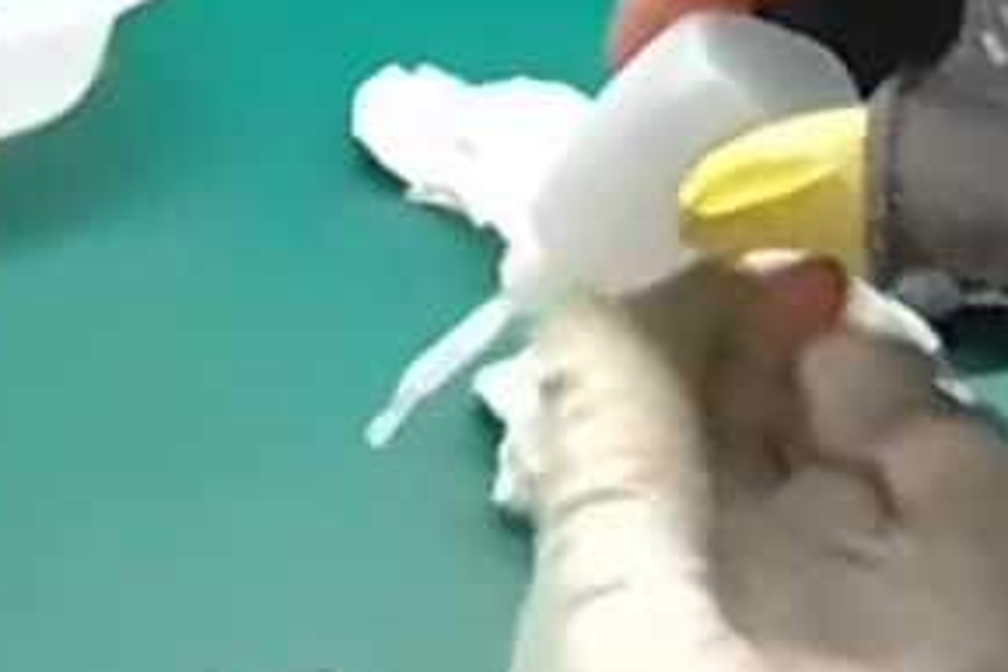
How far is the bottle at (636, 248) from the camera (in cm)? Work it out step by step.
Opposite edges: (375, 448), (790, 32)
Real size ~ 9.6 cm
Apparent size = sqrt((790 - 375)**2 + (448 - 32)**2) = 588 px
Focal length ~ 2180 px
Depth = focal length * real size / apparent size = 2180 * 9.6 / 588 = 35.6 cm
